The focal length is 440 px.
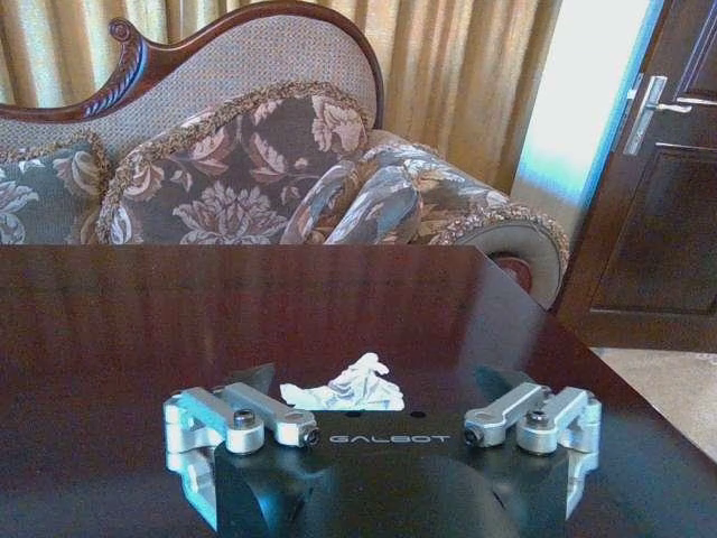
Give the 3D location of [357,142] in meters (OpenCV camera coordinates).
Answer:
(0.013, -0.372, 1.255)

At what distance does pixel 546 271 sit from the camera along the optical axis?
0.879 meters

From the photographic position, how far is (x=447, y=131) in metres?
2.141

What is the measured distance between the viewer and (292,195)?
1.235 meters

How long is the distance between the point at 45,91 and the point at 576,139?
6.531ft

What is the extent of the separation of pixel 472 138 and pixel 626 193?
0.920 m

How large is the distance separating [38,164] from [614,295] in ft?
6.248

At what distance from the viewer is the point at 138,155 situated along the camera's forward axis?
1145 mm

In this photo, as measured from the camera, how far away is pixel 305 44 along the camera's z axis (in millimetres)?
1319

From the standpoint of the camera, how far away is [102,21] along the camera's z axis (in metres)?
1.613

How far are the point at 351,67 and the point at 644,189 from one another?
1050 mm

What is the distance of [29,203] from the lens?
1.109 meters

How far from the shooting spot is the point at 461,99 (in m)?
2.106

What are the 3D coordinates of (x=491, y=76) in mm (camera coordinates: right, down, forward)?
(666, -947, 2101)

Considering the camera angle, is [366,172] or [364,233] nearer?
[364,233]

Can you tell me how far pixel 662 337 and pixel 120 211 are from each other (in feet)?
6.527

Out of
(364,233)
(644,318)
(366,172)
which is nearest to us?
(364,233)

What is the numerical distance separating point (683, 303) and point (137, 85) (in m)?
2.063

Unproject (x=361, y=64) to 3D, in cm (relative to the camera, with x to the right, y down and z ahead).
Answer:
(2.5, -67.0, 140.2)

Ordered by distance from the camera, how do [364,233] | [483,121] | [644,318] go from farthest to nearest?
[483,121] > [644,318] > [364,233]

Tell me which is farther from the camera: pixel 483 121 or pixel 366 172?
pixel 483 121

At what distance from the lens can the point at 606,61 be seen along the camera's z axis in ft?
4.655

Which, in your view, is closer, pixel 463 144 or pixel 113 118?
pixel 113 118
